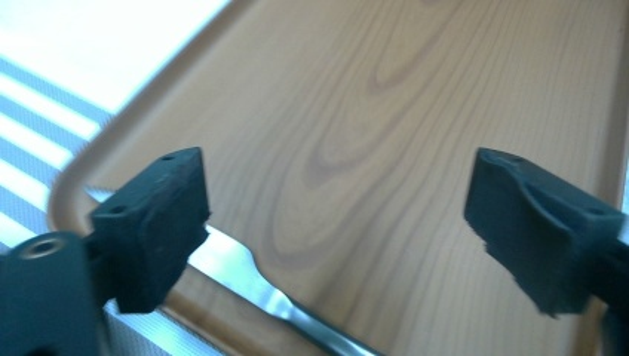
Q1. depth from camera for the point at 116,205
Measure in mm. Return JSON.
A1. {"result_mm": 69}

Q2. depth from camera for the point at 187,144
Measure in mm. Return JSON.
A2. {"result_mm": 190}

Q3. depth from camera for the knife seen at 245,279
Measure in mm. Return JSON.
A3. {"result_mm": 157}

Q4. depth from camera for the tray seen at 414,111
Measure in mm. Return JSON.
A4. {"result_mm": 203}

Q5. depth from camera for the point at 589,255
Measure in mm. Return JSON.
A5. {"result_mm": 62}

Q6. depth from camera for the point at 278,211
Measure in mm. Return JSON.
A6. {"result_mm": 173}

